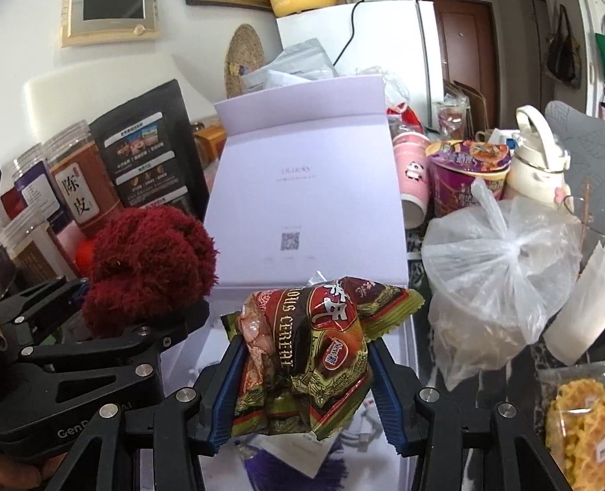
what is distance of pixel (354, 206) to the camera
(in mm) Digits only.
268
How far is the purple instant-noodle cup seen at (466, 173) from where the picture was taken in mm? Digits only.
295
Let me know the depth of the open white gift box seen at (305, 196). (in mm) Digits only.
288
How far away from the viewer does the purple tassel seen at (296, 486) sit in mm? Digits only.
148
Need depth of the crinkled cereal packet seen at (309, 356) from the camera. (in mm) Digits only.
81
Say which is more distant from the camera: pixel (176, 51) or pixel (388, 227).
pixel (176, 51)
Pixel (259, 476): more than 65 mm from the lens or not?
Yes.
How far is the open white gift box seen at (305, 196) located from pixel (388, 227) in mm? Digits only.
93
